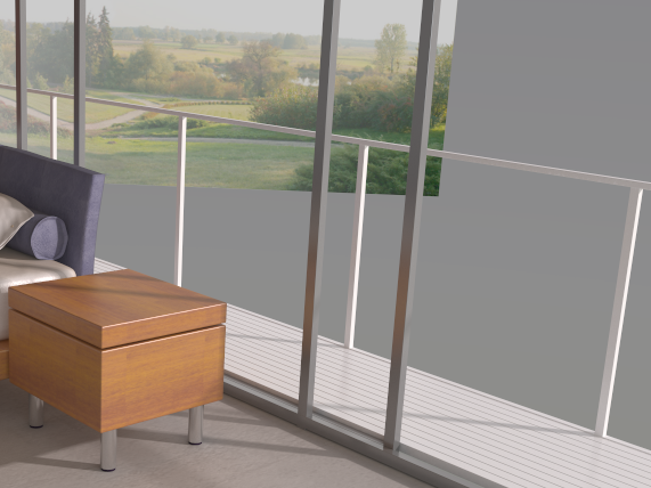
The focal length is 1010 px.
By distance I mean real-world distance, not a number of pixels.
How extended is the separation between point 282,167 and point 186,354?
69.4ft

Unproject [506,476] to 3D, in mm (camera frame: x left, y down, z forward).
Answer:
(-640, 821, 3594)

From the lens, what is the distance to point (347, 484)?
3.60 meters

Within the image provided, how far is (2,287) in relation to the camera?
3.86 metres

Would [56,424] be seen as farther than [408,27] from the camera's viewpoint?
No

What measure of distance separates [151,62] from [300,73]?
3.53 m

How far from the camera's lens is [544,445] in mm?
3897

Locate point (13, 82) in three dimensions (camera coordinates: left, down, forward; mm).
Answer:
(7323, -3787, 23469)

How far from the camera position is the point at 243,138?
24414mm

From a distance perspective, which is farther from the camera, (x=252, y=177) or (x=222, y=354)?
(x=252, y=177)

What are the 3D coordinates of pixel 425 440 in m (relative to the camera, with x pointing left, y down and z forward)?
(-0.38, 0.75, 3.85)

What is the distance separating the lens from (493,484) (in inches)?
139

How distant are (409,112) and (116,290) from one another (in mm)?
21408

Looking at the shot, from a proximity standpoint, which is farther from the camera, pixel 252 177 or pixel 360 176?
pixel 252 177

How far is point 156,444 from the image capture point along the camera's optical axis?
3811mm

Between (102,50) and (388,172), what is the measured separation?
7.44 m

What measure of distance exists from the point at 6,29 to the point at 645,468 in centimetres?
2201

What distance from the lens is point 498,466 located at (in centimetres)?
367

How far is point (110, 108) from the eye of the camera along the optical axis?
23.9 meters

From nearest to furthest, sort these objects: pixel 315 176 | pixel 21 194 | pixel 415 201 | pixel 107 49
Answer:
pixel 415 201
pixel 315 176
pixel 21 194
pixel 107 49

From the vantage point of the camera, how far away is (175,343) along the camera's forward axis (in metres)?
3.60

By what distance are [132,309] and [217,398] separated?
506 millimetres

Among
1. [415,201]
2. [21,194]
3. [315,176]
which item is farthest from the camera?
[21,194]
